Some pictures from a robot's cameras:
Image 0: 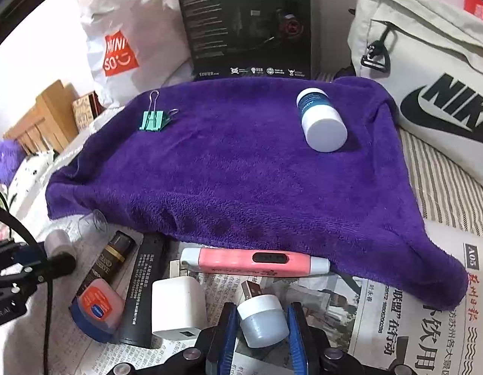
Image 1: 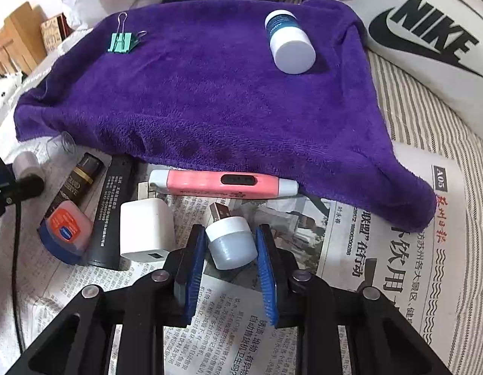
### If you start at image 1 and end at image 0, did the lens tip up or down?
up

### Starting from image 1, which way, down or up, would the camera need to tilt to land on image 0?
up

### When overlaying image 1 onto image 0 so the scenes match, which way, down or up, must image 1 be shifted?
down

